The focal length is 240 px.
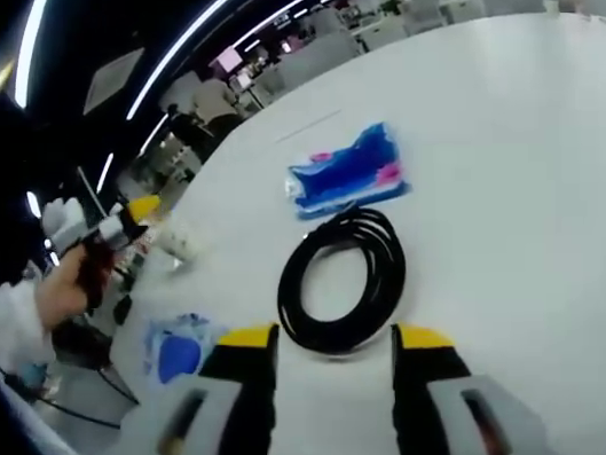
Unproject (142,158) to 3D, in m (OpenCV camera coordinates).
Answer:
(-3.888, -1.569, 4.639)

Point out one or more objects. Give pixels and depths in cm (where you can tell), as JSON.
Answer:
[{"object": "blue packet", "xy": [347, 171], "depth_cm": 25.0}, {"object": "coiled cable", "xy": [341, 280]}]

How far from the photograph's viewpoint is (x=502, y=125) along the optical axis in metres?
0.17

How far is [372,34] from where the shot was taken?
206.5 cm

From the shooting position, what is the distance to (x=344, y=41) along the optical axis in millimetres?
1002

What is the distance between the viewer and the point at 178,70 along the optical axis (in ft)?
13.10

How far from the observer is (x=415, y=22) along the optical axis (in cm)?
178.8

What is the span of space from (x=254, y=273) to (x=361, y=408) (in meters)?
0.18

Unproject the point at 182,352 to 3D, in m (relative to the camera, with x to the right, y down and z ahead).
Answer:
(-0.152, 0.152, 0.240)

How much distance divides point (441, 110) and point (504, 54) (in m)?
0.27

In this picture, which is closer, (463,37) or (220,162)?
(463,37)

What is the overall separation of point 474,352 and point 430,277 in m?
0.06

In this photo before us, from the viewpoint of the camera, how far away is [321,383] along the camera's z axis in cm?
14.0

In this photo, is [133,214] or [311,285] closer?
[311,285]

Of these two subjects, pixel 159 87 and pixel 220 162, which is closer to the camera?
pixel 220 162

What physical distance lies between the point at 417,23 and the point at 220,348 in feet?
10.60

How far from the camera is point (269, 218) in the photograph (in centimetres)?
32.1

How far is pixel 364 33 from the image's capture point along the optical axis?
2.06 metres
